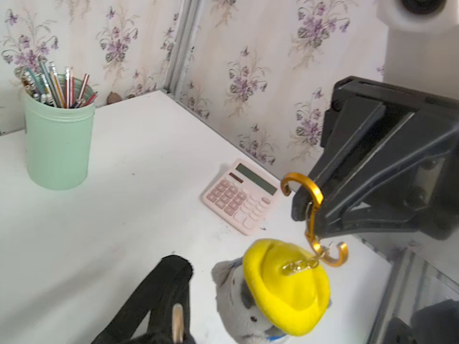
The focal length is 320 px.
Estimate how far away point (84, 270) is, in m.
0.475
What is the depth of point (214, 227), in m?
0.606
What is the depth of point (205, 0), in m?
0.838
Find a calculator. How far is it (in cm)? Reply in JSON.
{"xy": [240, 194], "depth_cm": 66.2}
